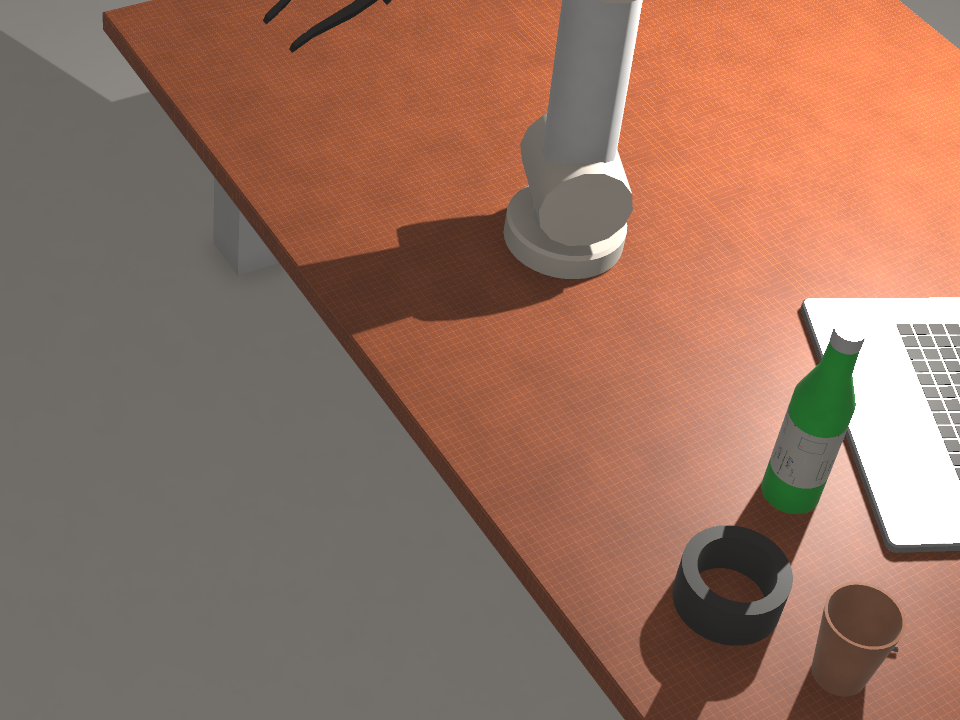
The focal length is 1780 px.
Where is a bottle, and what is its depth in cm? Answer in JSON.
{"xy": [815, 425], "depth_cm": 168.6}
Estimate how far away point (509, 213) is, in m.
1.995
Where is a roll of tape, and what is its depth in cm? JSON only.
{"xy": [722, 611], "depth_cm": 162.3}
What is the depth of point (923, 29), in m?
2.413
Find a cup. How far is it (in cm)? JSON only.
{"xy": [861, 625], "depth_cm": 163.5}
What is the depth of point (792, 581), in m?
1.655
